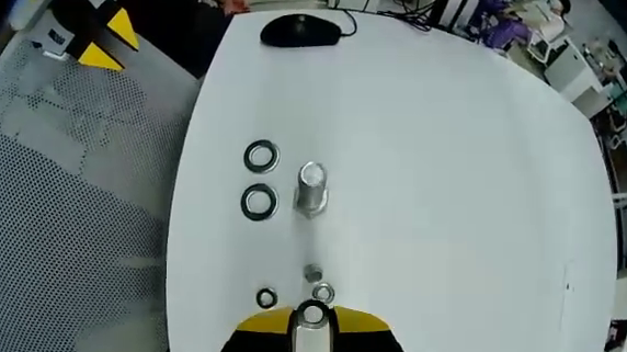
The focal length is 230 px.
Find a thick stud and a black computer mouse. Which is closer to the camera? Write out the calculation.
Thick stud: pixel (311, 189), depth ~ 14.9 cm
Black computer mouse: pixel (299, 30), depth ~ 24.4 cm
Compare the depths: 14.9 < 24.4
Closer to the camera: thick stud
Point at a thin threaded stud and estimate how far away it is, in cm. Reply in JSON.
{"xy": [312, 273], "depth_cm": 19.4}
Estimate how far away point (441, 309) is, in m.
0.184
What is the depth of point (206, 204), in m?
0.212
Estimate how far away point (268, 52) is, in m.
0.262
